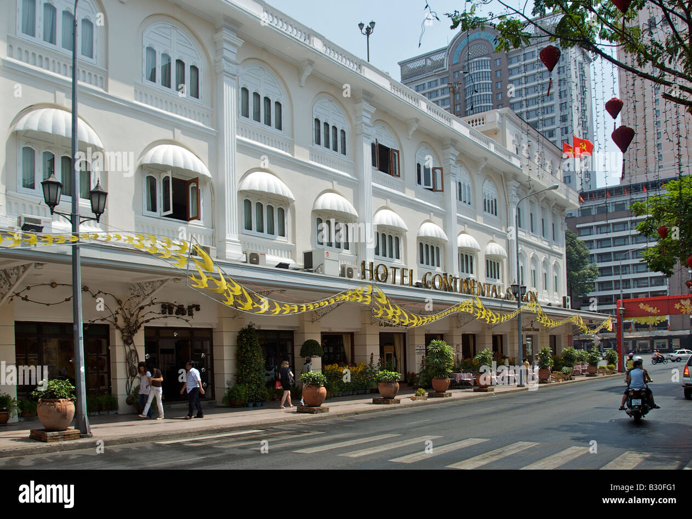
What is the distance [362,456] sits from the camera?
11.4 m

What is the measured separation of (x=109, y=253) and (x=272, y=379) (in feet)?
35.6

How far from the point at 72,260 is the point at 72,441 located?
413cm

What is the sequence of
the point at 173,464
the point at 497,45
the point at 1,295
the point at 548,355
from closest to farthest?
the point at 173,464 < the point at 497,45 < the point at 1,295 < the point at 548,355

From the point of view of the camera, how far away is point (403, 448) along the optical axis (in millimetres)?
12302

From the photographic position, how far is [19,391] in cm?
1744

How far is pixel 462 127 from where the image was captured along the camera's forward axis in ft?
126

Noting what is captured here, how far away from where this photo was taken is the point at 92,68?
1895cm

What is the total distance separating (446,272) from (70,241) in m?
25.3

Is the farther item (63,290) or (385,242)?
(385,242)

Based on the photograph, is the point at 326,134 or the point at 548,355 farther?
the point at 548,355

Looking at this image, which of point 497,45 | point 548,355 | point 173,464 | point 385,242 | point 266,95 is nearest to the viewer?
point 173,464

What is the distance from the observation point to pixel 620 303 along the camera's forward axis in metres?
51.5

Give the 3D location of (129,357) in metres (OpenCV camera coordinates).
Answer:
(-6.78, 3.06, 19.67)

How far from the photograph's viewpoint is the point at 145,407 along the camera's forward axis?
60.2ft

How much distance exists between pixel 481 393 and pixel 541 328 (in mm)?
24740

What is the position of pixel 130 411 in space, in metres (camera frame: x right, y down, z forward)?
(-6.69, 4.71, 19.56)

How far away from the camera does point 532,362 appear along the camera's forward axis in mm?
49343

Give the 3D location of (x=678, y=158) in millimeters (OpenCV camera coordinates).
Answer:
(6566, -2001, 12407)

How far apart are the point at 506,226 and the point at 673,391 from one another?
63.7 ft

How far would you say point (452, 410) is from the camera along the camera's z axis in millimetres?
21523

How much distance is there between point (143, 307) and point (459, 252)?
22.8 metres

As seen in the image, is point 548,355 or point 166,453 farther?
point 548,355
